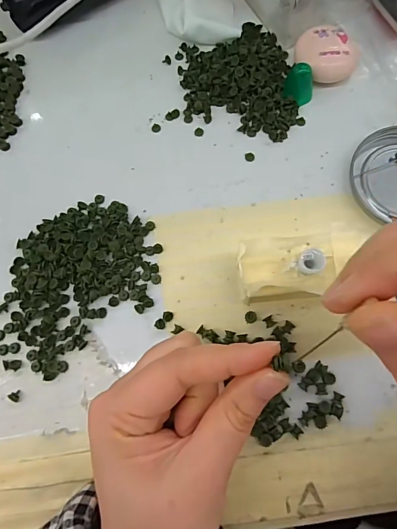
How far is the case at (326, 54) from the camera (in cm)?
29.6
